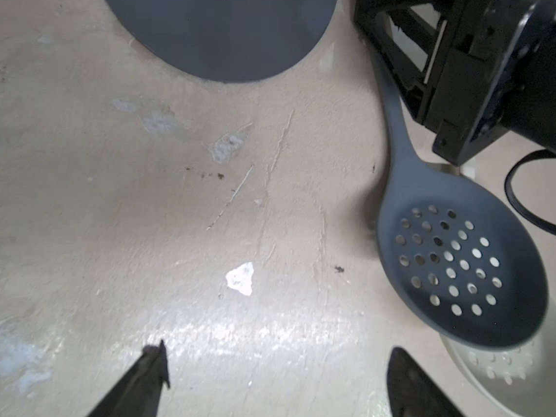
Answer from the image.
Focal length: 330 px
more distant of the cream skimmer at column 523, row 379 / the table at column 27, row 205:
cream skimmer
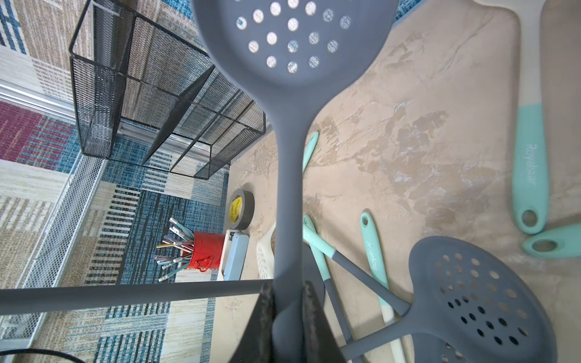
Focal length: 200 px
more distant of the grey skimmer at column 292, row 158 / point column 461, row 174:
point column 461, row 174
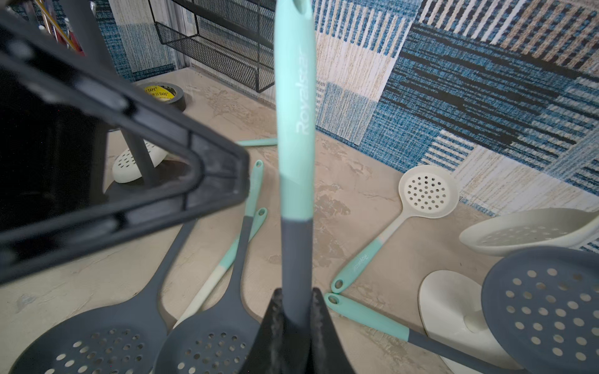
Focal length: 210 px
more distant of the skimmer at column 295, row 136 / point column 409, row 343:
point column 409, row 343
